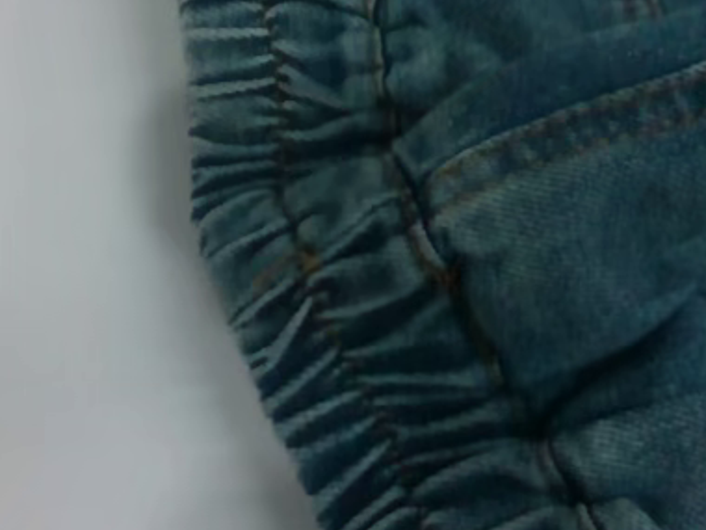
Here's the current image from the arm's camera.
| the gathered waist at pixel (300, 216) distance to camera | 8.9 inches |
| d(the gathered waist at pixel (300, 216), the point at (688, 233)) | 2.9 inches |
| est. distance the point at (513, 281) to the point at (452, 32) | 2.2 inches |
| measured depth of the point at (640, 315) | 8.4 inches |
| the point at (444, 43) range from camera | 9.3 inches |
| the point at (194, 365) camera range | 8.8 inches |
